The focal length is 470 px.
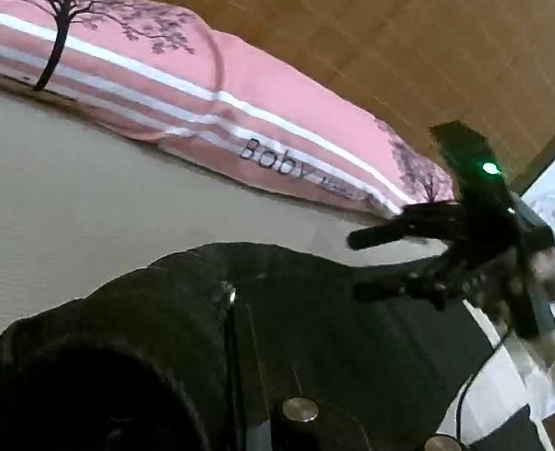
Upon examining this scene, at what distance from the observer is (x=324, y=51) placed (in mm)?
633

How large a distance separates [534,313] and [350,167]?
0.884ft

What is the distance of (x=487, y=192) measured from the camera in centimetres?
32.2

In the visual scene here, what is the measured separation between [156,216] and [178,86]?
111mm

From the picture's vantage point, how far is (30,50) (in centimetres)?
28.9

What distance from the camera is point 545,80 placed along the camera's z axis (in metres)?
0.823

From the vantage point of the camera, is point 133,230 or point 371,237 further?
point 371,237

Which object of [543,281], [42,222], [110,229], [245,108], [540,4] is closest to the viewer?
[42,222]

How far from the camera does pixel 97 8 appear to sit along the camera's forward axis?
0.333 metres

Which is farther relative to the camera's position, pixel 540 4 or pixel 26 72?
pixel 540 4

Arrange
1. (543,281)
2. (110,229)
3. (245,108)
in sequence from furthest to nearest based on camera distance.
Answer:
1. (245,108)
2. (543,281)
3. (110,229)

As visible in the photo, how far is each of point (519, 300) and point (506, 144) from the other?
67.5cm

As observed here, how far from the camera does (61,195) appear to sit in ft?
0.980

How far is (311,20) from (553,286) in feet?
1.456

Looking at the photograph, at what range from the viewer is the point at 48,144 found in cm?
31.7

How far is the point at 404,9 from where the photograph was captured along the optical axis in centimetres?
61.2

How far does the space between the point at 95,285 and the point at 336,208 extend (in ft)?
1.298

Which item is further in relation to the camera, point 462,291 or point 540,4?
point 540,4

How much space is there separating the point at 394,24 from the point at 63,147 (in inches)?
20.17

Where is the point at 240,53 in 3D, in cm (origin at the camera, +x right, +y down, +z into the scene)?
(-3.3, -16.6, 43.0)

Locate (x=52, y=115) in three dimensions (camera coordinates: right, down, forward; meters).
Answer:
(-0.181, -0.089, 0.339)

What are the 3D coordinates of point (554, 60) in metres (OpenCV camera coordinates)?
(0.579, -0.317, 0.787)

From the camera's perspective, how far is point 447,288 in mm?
327
